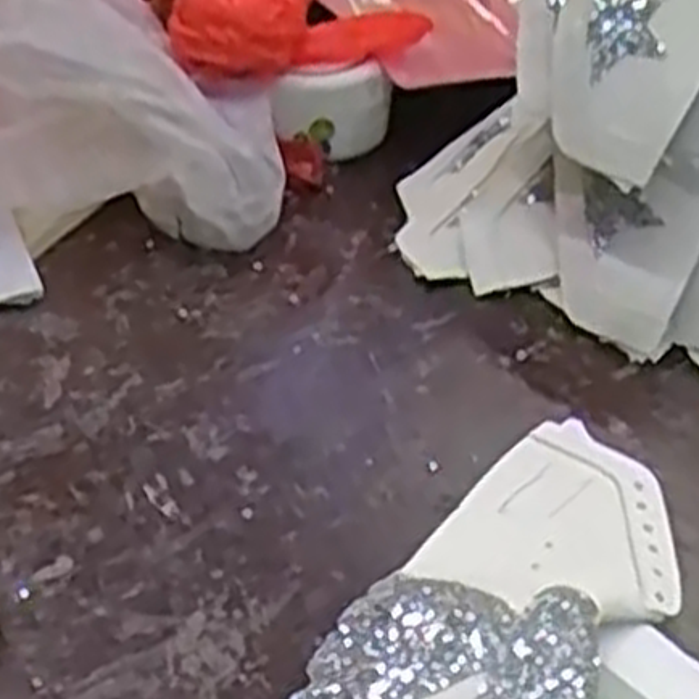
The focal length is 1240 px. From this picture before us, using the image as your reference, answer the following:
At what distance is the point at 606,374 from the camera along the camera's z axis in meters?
0.620

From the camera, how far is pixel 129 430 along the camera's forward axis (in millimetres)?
566

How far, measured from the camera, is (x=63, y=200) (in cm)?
68.3

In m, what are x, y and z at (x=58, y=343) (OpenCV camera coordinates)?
(-0.148, -0.003, 0.620)

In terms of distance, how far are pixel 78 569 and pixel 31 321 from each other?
0.607ft

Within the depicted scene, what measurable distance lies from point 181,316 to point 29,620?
8.75 inches

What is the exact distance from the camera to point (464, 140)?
793 millimetres

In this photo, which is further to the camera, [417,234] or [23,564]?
[417,234]

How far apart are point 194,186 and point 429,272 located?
13.7 centimetres

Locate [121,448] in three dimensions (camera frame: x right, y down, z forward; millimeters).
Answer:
(-104, 45, 557)

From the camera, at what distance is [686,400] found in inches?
23.87

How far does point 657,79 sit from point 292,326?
0.214m

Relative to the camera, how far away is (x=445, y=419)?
0.583 meters

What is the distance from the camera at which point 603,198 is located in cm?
65.0

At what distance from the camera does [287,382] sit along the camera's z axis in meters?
0.604

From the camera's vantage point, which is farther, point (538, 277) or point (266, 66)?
point (266, 66)

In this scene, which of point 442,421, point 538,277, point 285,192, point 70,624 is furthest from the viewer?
point 285,192

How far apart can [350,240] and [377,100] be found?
0.112m

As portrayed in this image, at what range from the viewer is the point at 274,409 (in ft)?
1.914

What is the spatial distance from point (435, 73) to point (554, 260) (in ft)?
0.593

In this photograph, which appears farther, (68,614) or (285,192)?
(285,192)

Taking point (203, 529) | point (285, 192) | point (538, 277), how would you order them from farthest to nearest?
point (285, 192) → point (538, 277) → point (203, 529)

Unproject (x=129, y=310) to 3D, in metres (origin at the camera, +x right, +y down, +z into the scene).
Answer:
(-0.117, -0.021, 0.652)
